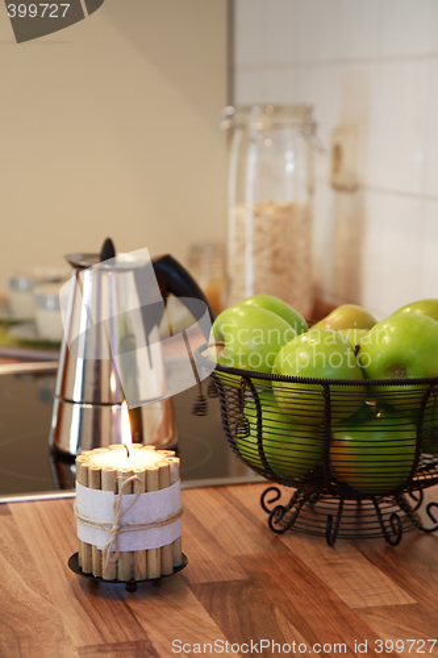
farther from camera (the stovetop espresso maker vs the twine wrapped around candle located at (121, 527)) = The stovetop espresso maker
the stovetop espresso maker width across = 14.2 cm
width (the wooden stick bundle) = 9.4 cm
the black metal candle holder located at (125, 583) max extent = 8.4 cm
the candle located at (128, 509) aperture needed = 7.5 cm
